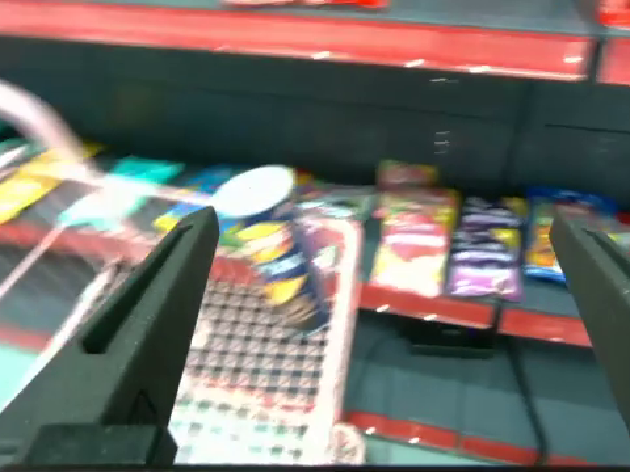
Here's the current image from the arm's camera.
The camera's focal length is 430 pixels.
<question>Check: the point at (x=399, y=441) nearer than 21 in to camera?</question>
<answer>No</answer>
<question>what is distance between the point at (x=607, y=214) and the point at (x=288, y=296)
Answer in inches. Round it. Tell me briefly.</question>
<answer>Somewhere around 25 in.</answer>
<question>Let me know the depth of the point at (x=461, y=178). Answer in inches. Round it. Tell me briefly.</question>
<answer>I'd say 34 in.</answer>
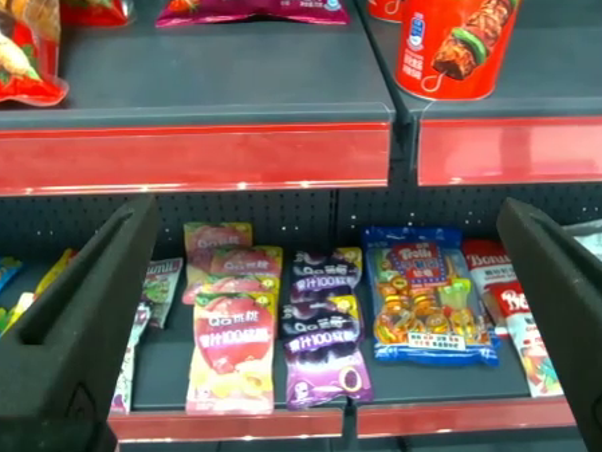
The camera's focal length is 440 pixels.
<question>Check: the point at (x=425, y=370) nearer than 50 in to camera?</question>
<answer>Yes</answer>
<question>what is distance between the point at (x=482, y=20) and the point at (x=7, y=307)
Answer in inches. Round it. Tell me briefly.</question>
<answer>Somewhere around 29 in.</answer>
<question>Let me know the depth of the point at (x=354, y=349). Answer in inches. Round it. Tell me briefly.</question>
<answer>I'd say 23 in.</answer>
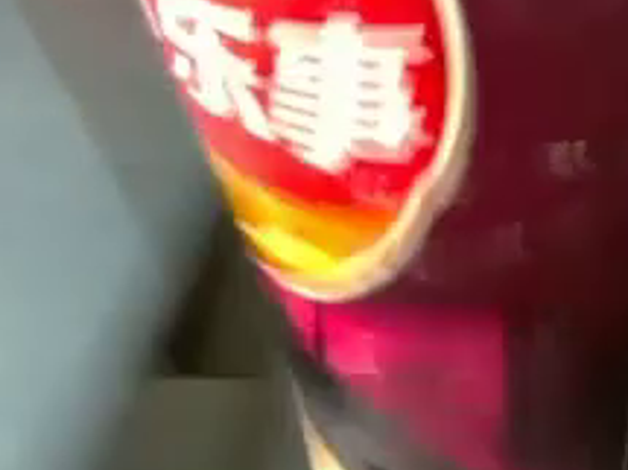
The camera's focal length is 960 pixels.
<question>Check: the point at (x=109, y=121) nearer than 16 in to camera?</question>
<answer>Yes</answer>
<question>what is distance between the point at (x=7, y=10) and the point at (x=188, y=176)
Answer in inches. Round it. Tell me briefly.</question>
<answer>Somewhere around 5 in.</answer>
<question>Let me know the depth of the point at (x=16, y=299). Answer in inches. Round it. Tell me briefly.</question>
<answer>I'd say 10 in.</answer>
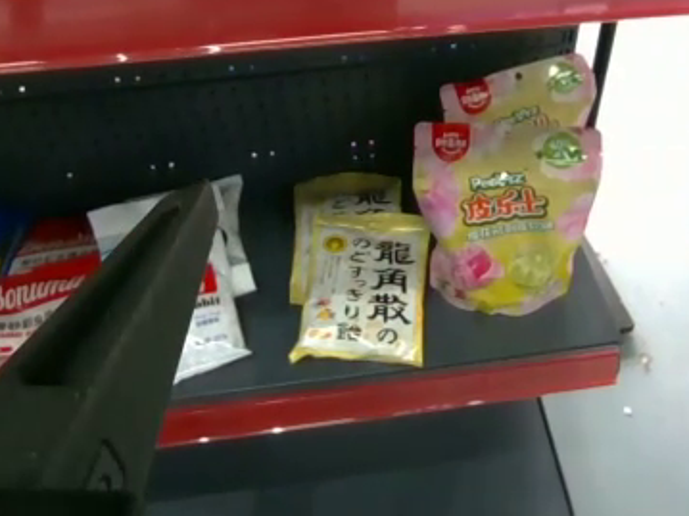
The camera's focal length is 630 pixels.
<question>Check: the point at (x=354, y=98) nearer than 49 in to camera?</question>
<answer>Yes</answer>
<question>what is distance between the point at (x=106, y=14) and the point at (x=212, y=164)
Answer in inches. Round it. Tell me briefly.</question>
<answer>Somewhere around 19 in.</answer>
<question>Let me know the depth of the point at (x=106, y=14). Answer in inches. Round it. Tell me briefly.</question>
<answer>I'd say 12 in.</answer>
